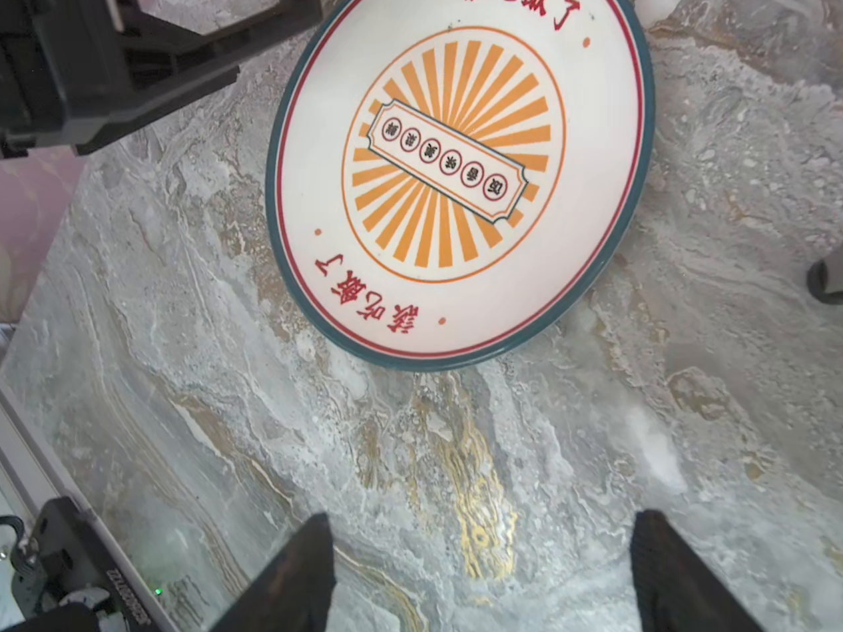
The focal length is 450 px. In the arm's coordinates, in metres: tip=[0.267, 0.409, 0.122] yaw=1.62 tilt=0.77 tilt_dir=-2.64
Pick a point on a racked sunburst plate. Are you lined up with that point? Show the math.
Racked sunburst plate: pixel (461, 146)
Where the gripper would land, going straight down: (571, 460)
Gap right in the image ≈ -0.046 m
Gap up in the image ≈ 0.139 m
Image right, in the arm's axes = (cos(yaw), sin(yaw)) = (cos(1.62), sin(1.62)) = (-0.049, 0.999)
Image up, in the arm's axes = (-sin(yaw), cos(yaw)) = (-0.999, -0.049)
Move = gap right · image right + gap up · image up = -0.046 · (-0.049, 0.999) + 0.139 · (-0.999, -0.049) = (-0.137, -0.053) m
Target = tip + move = (0.267, 0.409) + (-0.137, -0.053) = (0.130, 0.356) m
Distance to move = √((-0.137)² + (-0.053)²) = 0.147 m
Lined up (within 0.02 m)? 0.147 ≥ 0.02, so no
